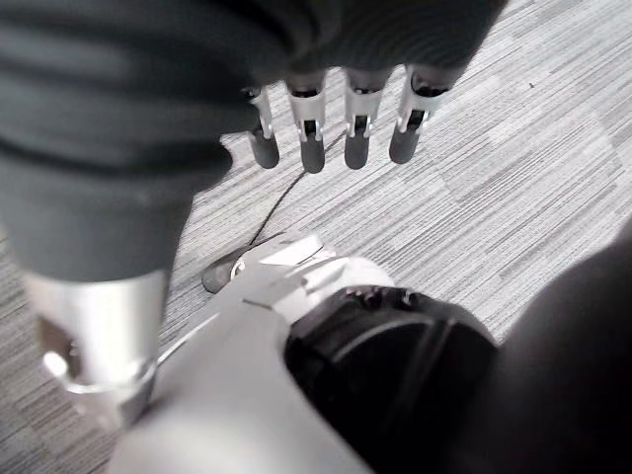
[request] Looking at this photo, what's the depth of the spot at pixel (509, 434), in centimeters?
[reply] ~7.0 cm
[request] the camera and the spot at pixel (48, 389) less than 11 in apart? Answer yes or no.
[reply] no
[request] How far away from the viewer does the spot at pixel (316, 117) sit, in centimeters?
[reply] ~15.3 cm
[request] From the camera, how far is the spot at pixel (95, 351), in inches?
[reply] ~2.6 in
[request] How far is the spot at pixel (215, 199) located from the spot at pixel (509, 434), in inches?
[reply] ~21.3 in
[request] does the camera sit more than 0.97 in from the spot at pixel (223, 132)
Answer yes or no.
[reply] yes
